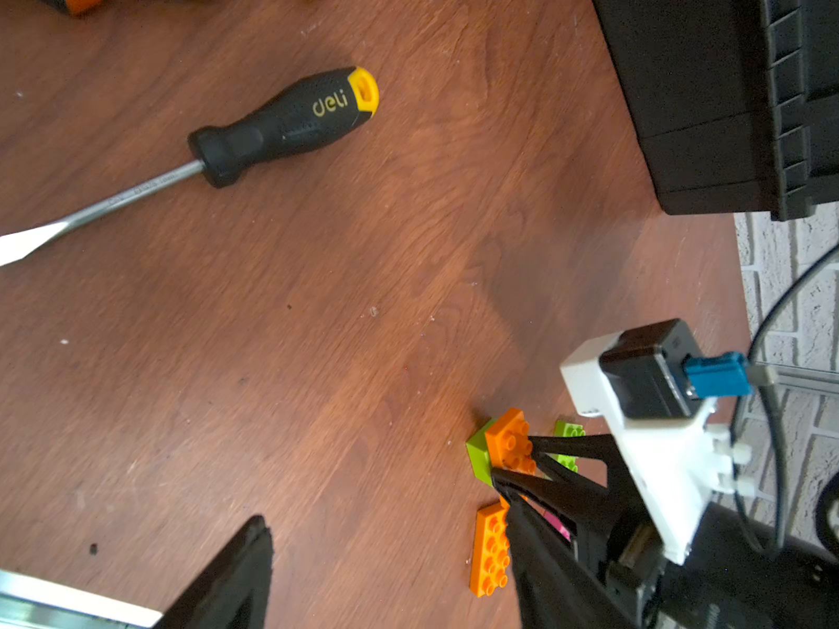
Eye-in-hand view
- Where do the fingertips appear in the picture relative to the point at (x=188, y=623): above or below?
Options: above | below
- above
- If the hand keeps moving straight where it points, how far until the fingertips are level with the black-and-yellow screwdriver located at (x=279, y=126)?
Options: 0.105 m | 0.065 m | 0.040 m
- 0.105 m
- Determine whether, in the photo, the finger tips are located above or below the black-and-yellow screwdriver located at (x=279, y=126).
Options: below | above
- below
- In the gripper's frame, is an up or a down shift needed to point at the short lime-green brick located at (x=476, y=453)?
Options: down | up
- down
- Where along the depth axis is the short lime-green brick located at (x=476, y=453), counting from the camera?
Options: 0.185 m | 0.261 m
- 0.261 m
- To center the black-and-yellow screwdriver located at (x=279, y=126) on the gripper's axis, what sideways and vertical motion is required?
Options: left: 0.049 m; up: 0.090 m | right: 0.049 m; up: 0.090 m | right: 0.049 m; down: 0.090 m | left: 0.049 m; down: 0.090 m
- left: 0.049 m; up: 0.090 m
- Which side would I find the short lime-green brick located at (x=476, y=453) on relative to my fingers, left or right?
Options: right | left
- right
